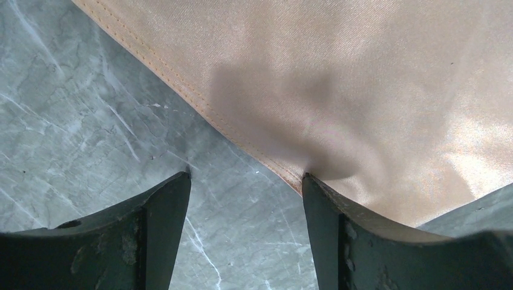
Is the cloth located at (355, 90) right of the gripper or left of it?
right
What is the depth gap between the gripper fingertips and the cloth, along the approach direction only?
1.7 centimeters
